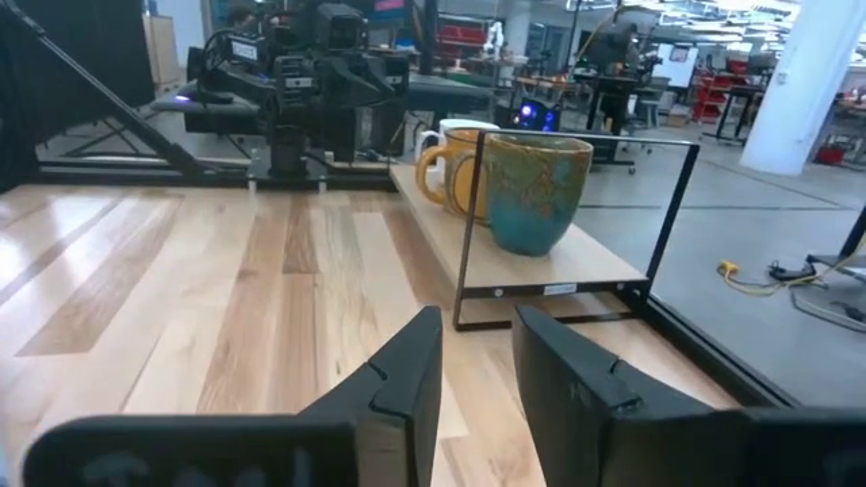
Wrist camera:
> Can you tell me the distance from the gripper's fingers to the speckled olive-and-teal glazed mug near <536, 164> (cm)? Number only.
32.2
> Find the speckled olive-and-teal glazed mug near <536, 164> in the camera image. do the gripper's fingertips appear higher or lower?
lower
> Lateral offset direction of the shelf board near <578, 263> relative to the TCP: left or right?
right
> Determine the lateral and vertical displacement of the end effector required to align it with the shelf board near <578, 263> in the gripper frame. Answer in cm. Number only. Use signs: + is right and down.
[13.9, 12.2]
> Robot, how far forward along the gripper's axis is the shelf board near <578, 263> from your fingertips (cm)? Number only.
32.8
